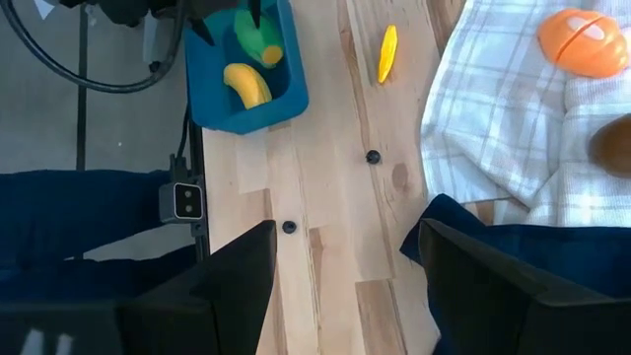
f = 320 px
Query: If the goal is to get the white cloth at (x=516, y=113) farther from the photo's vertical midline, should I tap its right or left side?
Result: left
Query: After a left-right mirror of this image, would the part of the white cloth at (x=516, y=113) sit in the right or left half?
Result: left
